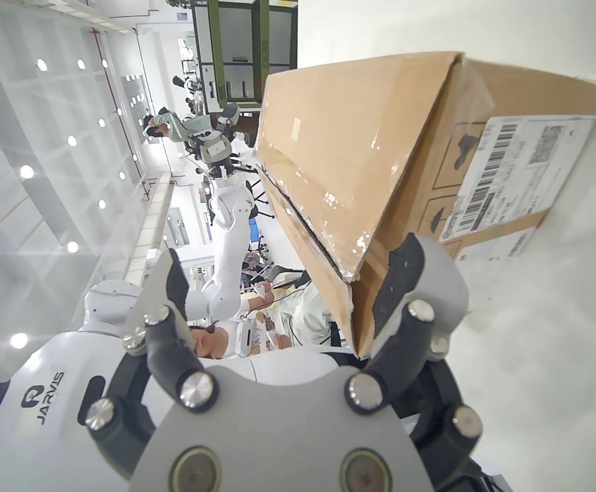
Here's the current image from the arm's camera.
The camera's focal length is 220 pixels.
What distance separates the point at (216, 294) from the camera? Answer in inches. 25.8 in.
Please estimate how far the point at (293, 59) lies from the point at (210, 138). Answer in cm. 174.3 cm.
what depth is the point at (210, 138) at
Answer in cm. 47.4 cm.
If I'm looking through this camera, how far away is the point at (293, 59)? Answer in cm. 170.3 cm.
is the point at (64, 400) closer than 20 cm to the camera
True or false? False.
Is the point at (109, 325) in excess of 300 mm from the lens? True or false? True.
